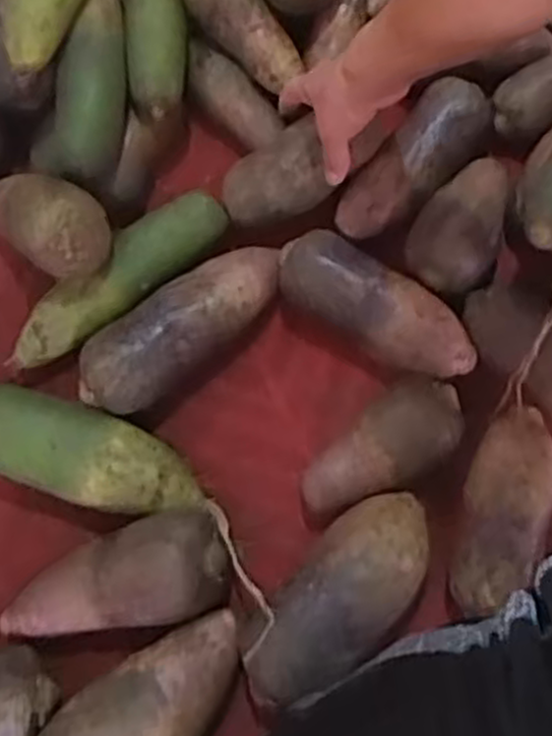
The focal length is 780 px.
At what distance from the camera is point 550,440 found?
1.909ft

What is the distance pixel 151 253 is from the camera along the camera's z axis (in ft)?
2.12

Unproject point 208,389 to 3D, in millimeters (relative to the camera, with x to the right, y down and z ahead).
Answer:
(-55, 14, 671)

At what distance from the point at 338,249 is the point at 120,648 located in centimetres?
33.7

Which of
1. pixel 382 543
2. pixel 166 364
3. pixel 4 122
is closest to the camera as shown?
pixel 382 543

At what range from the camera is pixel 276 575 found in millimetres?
616

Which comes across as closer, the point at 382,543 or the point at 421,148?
the point at 382,543

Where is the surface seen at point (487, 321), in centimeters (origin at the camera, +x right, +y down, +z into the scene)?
(16.9, -3.9, 61.4)

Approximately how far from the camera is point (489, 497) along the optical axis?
57.4 centimetres

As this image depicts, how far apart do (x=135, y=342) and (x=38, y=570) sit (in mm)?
186

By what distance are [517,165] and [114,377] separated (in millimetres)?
402

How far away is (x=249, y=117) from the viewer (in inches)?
26.45

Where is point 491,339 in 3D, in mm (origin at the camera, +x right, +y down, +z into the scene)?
(171, -24, 616)

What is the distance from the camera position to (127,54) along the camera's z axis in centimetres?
64.9

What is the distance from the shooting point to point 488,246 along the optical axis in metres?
0.61

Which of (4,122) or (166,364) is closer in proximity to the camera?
(166,364)

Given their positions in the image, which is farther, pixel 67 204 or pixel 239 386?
pixel 239 386

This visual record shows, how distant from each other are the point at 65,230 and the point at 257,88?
22.8 centimetres

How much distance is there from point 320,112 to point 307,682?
1.278ft

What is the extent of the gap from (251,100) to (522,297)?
291mm

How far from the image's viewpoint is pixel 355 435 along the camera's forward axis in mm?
600

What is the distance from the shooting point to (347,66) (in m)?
0.51

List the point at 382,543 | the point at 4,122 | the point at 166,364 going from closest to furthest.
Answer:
the point at 382,543, the point at 166,364, the point at 4,122
